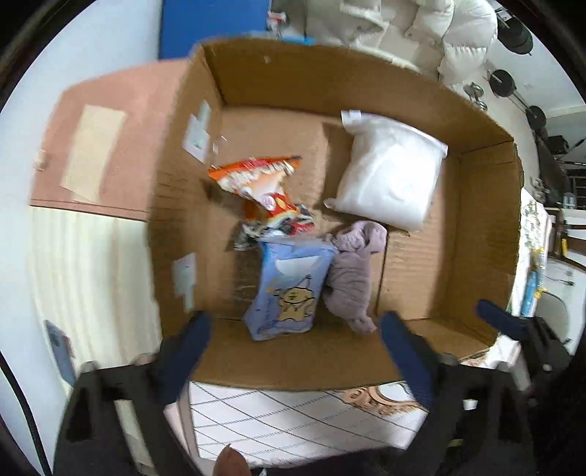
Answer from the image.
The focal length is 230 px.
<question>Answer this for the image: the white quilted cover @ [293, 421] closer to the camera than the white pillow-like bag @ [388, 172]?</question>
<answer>No.</answer>
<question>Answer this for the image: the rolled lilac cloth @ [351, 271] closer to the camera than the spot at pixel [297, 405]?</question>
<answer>Yes.</answer>
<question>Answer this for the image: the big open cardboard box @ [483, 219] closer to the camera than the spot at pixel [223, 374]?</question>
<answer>No.</answer>
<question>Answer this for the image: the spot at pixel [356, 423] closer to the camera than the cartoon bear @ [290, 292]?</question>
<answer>No.</answer>
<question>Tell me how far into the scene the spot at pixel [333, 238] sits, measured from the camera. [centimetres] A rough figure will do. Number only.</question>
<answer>22</answer>
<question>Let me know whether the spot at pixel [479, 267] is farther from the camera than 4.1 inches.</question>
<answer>Yes.</answer>
